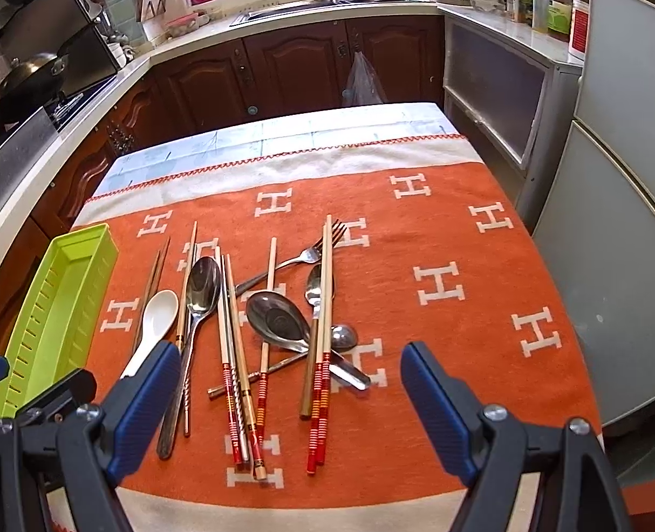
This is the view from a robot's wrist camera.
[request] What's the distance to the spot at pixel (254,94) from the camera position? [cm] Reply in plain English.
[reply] It's roughly 108.1 centimeters from the lens.
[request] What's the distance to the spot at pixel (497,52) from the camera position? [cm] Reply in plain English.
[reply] Approximately 67.5 centimeters.
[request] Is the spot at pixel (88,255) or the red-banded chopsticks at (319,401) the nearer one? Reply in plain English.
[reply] the red-banded chopsticks at (319,401)
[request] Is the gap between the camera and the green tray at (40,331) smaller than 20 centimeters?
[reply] Nope
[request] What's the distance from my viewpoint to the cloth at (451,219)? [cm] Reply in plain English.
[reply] Depth: 35.7 centimeters.
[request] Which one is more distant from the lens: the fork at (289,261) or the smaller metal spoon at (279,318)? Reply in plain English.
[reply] The fork is further.
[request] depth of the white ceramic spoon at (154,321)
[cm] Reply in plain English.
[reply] That's 30.3 centimeters.
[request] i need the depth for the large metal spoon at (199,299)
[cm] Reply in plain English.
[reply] 30.6 centimeters from the camera.
